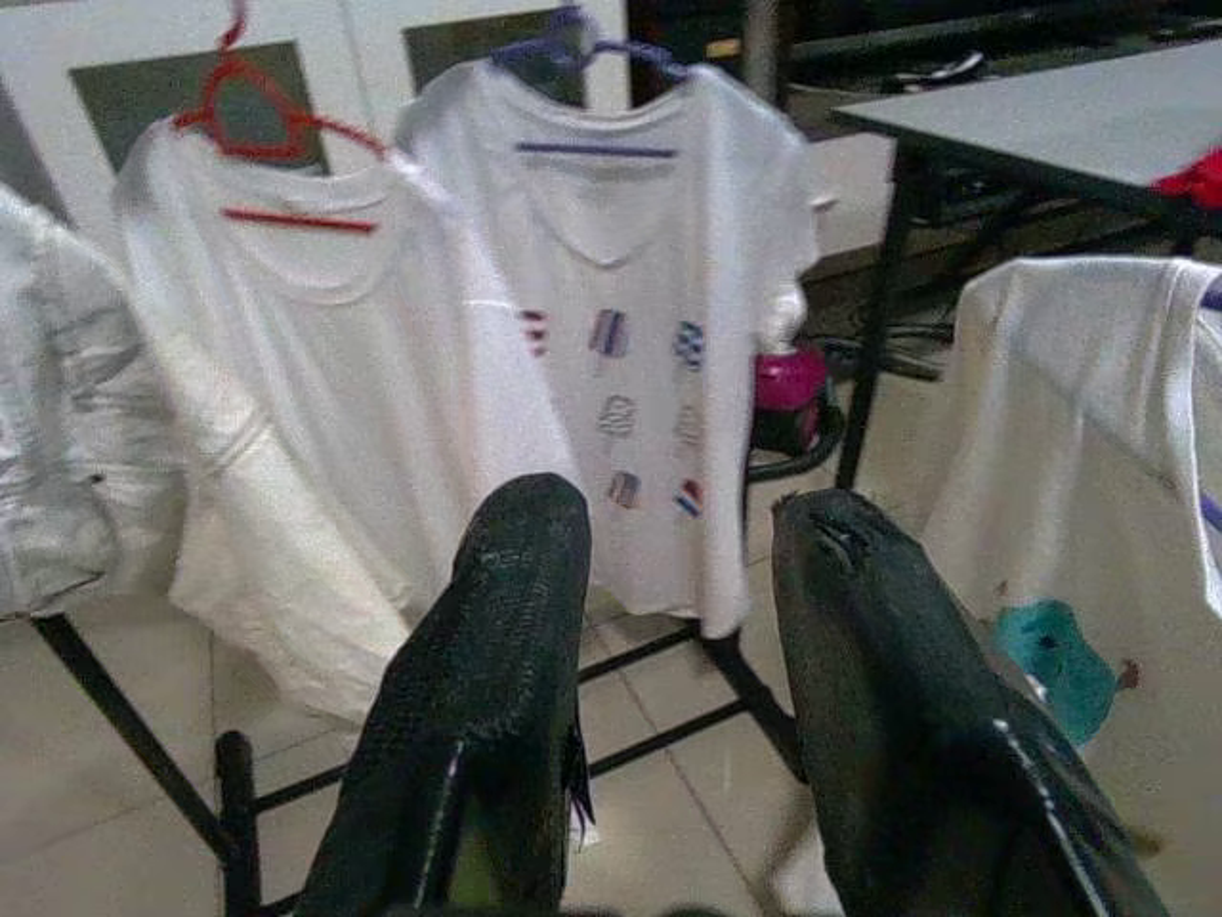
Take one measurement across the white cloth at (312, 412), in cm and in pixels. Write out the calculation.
Real size ≈ 22.4 cm
Opposite edges: (184, 432), (541, 378)
Apparent size = sqrt((541 - 184)^2 + (432 - 378)^2) = 361 px
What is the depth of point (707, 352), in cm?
65.4
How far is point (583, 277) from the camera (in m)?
0.671
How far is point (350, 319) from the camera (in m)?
0.549
